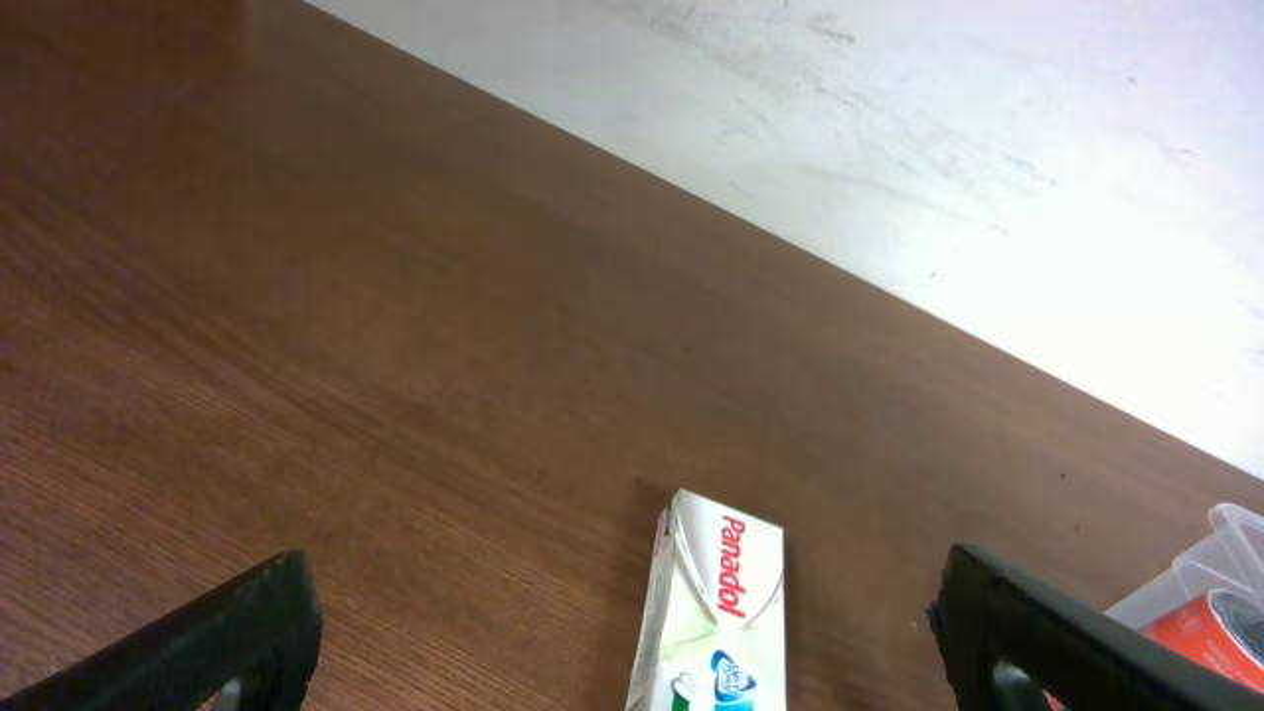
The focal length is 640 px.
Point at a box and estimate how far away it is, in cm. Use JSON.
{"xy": [708, 668], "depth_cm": 22.2}
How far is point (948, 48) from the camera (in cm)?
48.6
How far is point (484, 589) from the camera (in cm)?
24.5
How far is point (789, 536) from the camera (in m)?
0.322
